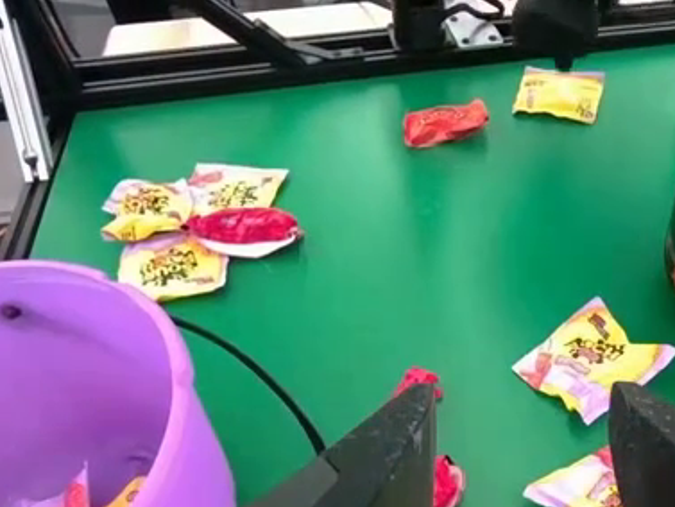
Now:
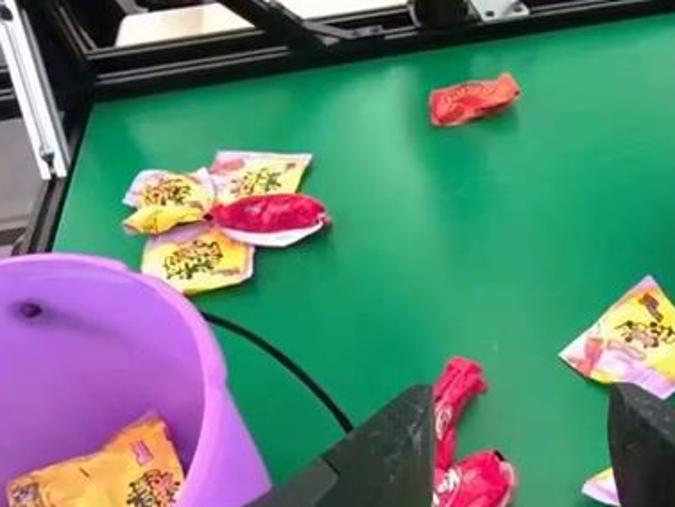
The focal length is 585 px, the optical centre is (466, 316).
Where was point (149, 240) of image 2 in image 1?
[126, 247]
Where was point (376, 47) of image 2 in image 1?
[357, 68]
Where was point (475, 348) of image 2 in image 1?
[433, 359]
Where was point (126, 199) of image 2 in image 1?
[105, 207]
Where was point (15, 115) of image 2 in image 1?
[1, 118]
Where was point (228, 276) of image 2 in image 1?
[201, 284]
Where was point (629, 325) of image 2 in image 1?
[577, 342]
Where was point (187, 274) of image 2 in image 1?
[161, 281]
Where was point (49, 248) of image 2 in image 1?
[27, 250]
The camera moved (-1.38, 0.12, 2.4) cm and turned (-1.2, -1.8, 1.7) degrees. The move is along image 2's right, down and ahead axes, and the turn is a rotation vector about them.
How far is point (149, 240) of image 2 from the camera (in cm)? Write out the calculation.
Match in image 1: (126, 247)
Lens distortion: small
Corrected for the turn = (126, 247) rotated by (1.2, 1.8, -1.7) degrees = (147, 246)
Shift in y = 246 − 240 = 6 px, too small to triangulate
Estimated depth ≈ 42.2 cm
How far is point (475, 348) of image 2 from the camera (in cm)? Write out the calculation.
Match in image 1: (433, 359)
Lens distortion: small
Corrected for the turn = (433, 359) rotated by (1.2, 1.8, -1.7) degrees = (453, 347)
Shift in x = 453 − 475 = -22 px
Pixels from centre = 453 − 466 = -13 px
Depth = (focal length × move right − pixels from centre × move ahead) ÷ shift = (585 × (-1.38) − (-13) × 2.4) ÷ (-22) = (-807.3 − (-31.2)) ÷ (-22) = -776.1 ÷ (-22) = 35.3 cm
